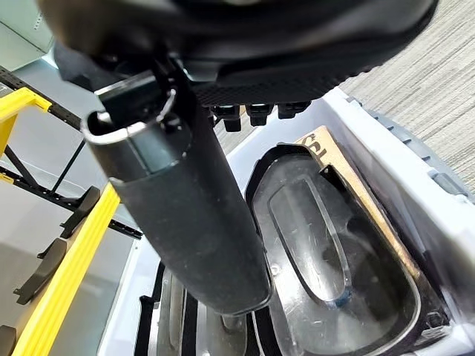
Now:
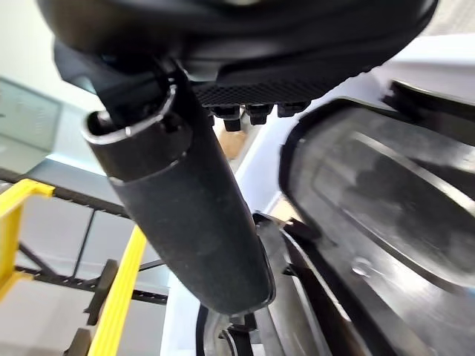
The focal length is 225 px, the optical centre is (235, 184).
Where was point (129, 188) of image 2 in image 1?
on the gripper
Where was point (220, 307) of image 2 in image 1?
on the gripper
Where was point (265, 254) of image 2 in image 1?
on the gripper
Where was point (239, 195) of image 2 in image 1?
on the gripper
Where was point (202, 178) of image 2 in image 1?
on the gripper
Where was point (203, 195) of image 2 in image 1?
on the gripper
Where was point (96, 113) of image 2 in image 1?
on the gripper
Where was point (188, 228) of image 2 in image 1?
on the gripper
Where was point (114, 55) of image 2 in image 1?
on the gripper
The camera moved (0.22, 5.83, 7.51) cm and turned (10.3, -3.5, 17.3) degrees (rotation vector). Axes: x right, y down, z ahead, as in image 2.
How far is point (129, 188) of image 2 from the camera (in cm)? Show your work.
In image 1: it moves with the camera, so can't triangulate
Depth ≈ 6.0 cm
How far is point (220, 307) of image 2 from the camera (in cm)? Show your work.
In image 1: it moves with the camera, so can't triangulate
Depth ≈ 8.6 cm
